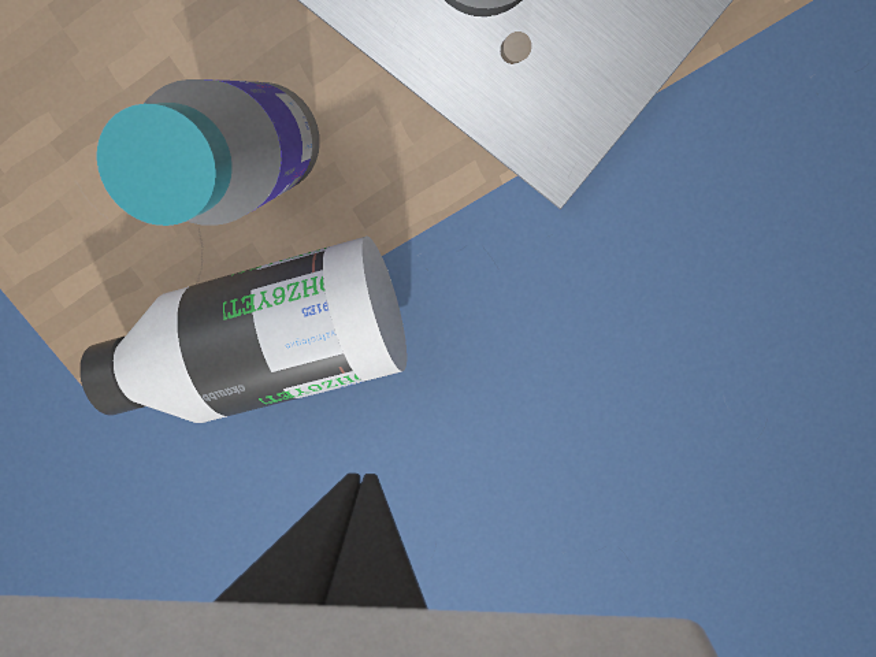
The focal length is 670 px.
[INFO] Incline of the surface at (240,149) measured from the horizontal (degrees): 68
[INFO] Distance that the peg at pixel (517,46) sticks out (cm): 2.1
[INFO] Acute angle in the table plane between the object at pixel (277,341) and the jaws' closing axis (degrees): 17
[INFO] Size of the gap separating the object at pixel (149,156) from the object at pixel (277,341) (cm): 2.3
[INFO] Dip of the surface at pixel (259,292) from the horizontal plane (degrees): 52
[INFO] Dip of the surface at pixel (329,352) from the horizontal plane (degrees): 10
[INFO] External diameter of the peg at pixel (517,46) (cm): 0.9
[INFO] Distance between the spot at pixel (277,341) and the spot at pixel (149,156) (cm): 8.5
